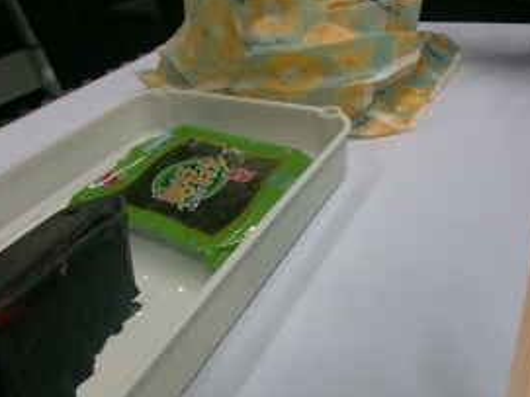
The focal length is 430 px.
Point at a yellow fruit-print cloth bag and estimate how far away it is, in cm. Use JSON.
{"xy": [282, 38], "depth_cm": 32.0}
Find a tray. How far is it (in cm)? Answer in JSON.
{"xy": [153, 356], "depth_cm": 16.0}
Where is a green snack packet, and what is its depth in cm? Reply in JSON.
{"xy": [202, 180], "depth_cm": 27.7}
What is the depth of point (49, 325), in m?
0.066
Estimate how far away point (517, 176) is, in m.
0.281
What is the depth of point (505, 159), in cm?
29.8
